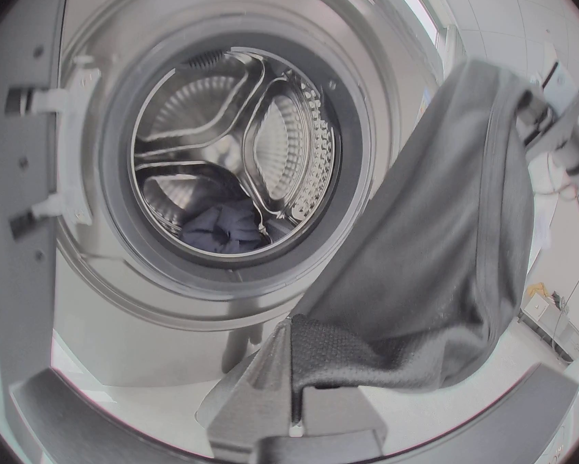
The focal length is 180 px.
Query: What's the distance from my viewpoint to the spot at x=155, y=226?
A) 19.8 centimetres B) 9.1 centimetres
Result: A
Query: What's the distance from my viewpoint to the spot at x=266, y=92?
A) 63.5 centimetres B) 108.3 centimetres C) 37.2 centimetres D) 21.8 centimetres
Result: C
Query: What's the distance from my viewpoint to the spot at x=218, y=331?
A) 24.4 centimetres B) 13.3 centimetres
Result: A
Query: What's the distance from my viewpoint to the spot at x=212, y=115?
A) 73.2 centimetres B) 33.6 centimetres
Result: B
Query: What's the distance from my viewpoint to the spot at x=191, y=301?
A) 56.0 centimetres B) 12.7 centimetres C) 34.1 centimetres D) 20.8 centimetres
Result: D
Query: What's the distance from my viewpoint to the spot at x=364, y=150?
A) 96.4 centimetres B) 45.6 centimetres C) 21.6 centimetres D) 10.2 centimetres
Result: C
